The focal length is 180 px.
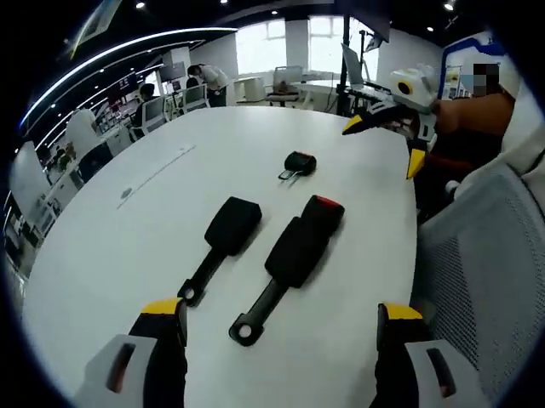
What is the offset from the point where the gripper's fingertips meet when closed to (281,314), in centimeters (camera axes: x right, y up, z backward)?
(-0.2, -3.9, -4.5)

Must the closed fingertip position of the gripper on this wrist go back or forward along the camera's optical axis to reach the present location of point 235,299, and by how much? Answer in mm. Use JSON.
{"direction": "forward", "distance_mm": 58}

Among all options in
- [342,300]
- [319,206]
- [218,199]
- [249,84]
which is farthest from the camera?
[249,84]

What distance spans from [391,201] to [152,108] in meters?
2.38

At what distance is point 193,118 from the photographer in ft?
2.20

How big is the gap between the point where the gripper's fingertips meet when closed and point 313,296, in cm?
7.2

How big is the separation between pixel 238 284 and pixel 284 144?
1.091 ft

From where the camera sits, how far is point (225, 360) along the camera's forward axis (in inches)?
4.88

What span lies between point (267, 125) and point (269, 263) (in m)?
0.46

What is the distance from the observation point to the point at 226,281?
0.19m

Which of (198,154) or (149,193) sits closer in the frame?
(149,193)

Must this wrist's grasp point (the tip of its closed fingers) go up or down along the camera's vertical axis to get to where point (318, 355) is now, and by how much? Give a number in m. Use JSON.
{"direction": "down", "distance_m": 0.072}

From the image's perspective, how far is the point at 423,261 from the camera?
0.633 ft

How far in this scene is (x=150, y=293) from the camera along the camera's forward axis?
0.17m

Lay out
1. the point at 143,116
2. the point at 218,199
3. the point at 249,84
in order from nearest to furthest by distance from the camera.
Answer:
the point at 218,199 → the point at 143,116 → the point at 249,84

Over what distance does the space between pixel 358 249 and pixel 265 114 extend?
0.60 metres

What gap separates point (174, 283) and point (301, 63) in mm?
4434

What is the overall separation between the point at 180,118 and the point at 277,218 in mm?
859

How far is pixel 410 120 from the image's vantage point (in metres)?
0.23

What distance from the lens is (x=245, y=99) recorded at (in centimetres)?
333.9

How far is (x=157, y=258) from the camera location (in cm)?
20.3

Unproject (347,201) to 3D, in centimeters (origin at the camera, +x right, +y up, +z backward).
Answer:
(10.7, 2.6, -27.2)

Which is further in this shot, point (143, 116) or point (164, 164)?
point (143, 116)

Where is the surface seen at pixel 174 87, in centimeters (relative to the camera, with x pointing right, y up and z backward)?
(-188.6, 231.3, -216.0)

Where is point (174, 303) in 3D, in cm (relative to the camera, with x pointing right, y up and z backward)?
(-5.7, -4.6, -7.7)

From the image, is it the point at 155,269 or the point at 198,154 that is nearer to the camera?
the point at 155,269

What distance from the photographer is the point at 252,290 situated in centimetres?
18.2
